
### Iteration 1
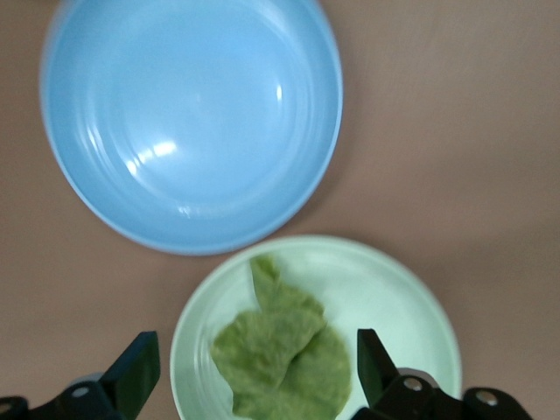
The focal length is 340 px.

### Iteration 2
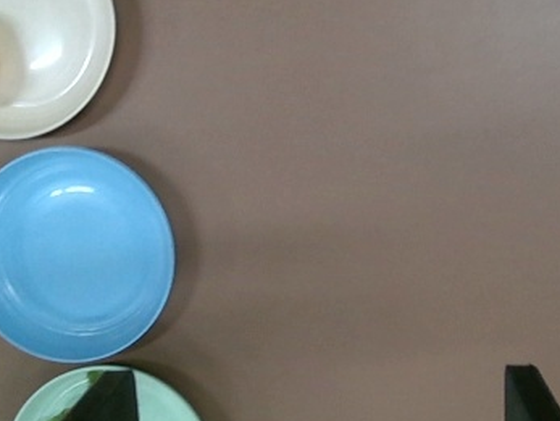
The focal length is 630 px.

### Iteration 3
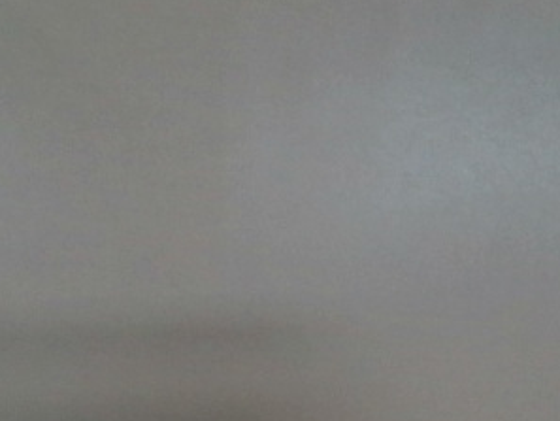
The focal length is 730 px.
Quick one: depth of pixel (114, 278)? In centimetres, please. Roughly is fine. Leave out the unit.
58
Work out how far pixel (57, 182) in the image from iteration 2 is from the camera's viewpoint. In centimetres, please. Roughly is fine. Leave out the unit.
54
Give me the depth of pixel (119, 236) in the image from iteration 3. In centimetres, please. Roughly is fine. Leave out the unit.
58
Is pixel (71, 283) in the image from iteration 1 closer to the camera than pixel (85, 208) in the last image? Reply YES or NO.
YES
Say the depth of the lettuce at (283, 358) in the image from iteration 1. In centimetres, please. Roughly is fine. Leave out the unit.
22
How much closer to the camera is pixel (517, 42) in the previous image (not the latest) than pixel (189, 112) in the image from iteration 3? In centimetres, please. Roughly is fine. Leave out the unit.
11
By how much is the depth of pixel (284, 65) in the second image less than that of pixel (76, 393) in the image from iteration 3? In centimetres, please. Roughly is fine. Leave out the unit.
8
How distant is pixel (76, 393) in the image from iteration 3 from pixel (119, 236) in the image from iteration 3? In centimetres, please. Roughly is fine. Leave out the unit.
13
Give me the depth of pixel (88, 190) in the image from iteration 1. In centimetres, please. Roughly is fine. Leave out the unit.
23
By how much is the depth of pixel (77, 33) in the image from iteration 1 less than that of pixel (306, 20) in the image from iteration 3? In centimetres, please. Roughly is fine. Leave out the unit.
34
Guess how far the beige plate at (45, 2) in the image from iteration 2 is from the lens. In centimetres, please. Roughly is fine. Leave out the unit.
51
